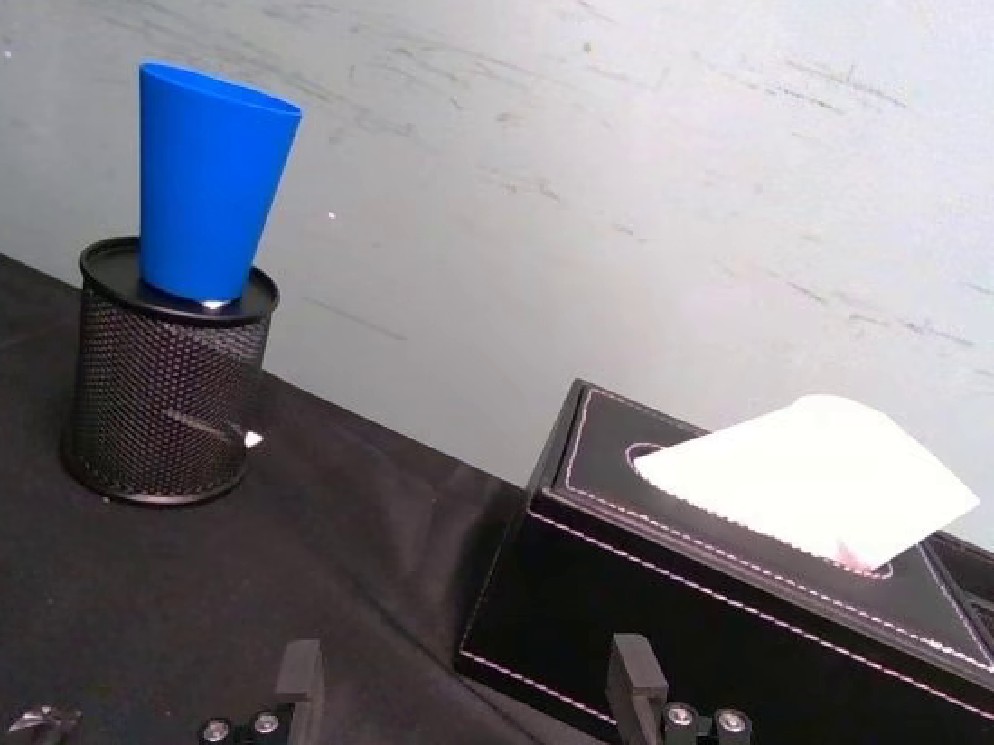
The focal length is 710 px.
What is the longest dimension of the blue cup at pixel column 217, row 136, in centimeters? 9.3 centimeters
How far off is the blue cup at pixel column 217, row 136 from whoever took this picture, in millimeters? 260 millimeters
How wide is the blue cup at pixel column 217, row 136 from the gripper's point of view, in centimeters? 5.0 centimeters
